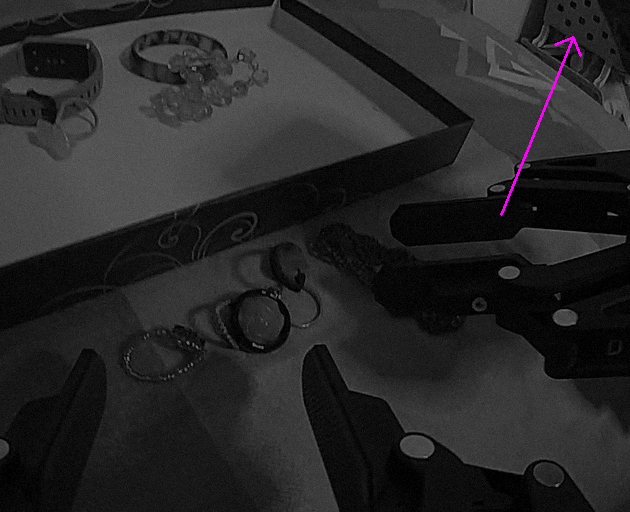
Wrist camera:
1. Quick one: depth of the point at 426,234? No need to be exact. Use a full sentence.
The point at 426,234 is at a depth of 20 cm.
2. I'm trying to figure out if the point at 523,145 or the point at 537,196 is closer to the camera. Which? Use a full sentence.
Of the point at 523,145 and the point at 537,196, the camera is closer to the point at 537,196.
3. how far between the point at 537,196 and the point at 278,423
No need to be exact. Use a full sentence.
distance from the point at 537,196 to the point at 278,423 is roughly 14 cm
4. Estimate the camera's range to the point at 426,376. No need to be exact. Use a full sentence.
The point at 426,376 is at a depth of 17 cm.
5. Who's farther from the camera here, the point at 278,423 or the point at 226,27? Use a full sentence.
Ranking the point at 278,423 and the point at 226,27 by depth, the farther comes out as the point at 226,27.
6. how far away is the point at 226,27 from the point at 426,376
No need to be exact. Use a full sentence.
The distance of the point at 426,376 from the point at 226,27 is about 27 cm.
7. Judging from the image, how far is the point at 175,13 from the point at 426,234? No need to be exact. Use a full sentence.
The Euclidean distance from the point at 175,13 to the point at 426,234 measures 22 cm.
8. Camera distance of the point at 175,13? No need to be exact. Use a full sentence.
In this image, the depth of the point at 175,13 is roughly 27 cm.
